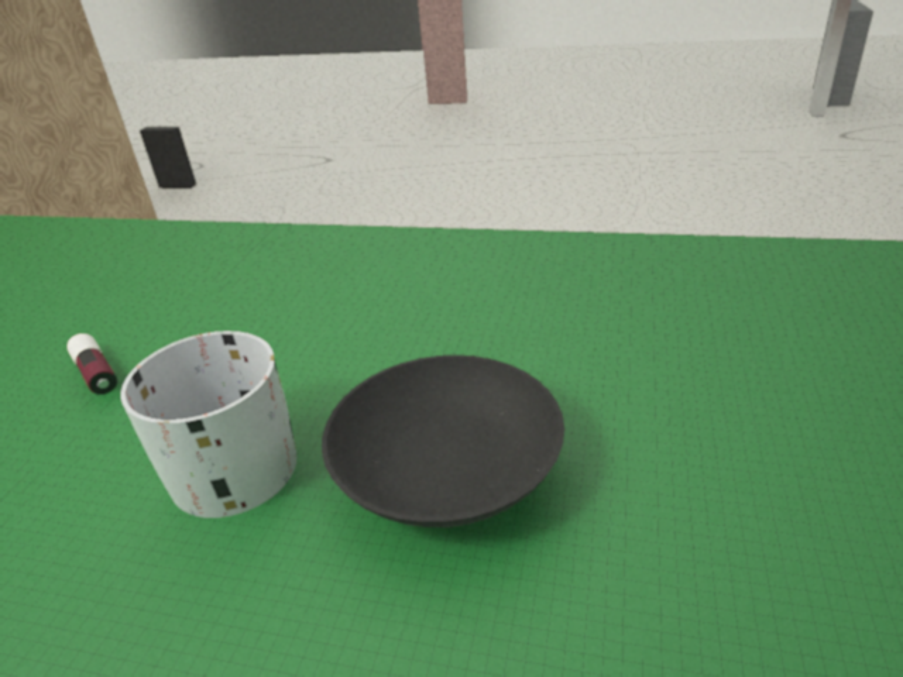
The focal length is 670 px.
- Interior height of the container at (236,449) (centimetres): 7.7
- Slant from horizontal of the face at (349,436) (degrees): 49
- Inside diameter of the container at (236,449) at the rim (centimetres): 8.3
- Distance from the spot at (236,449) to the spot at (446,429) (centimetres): 13.8
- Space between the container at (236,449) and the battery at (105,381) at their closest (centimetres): 10.9
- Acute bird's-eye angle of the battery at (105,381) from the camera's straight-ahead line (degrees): 35
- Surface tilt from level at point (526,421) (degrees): 41
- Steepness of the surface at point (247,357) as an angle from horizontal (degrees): 90
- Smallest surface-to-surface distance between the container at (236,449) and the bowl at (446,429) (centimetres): 2.4
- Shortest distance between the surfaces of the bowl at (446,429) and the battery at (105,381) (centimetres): 20.5
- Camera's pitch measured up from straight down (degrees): 56
